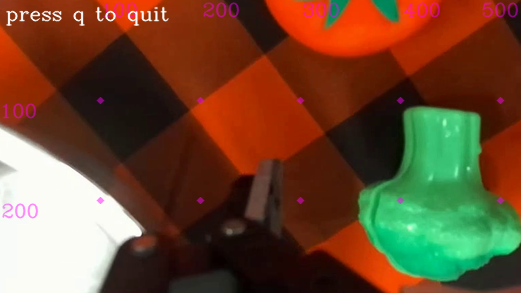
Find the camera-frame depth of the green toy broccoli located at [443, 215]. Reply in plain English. Approximately 6.0 inches.
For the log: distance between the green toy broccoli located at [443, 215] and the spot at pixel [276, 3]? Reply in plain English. Best guess: 3.3 inches.
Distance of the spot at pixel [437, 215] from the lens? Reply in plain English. I'd say 6.0 inches.
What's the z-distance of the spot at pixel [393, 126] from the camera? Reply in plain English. Depth: 7.5 inches.
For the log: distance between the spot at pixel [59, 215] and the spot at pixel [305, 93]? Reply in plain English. Roughly 4.6 inches in a straight line.
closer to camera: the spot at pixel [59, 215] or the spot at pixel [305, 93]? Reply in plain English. The closer one is the spot at pixel [305, 93].
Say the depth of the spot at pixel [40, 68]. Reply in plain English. Estimated at 8.4 inches.
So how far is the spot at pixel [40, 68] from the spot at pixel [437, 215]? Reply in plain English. ~6.5 inches
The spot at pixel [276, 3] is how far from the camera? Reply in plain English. Close to 5.8 inches.
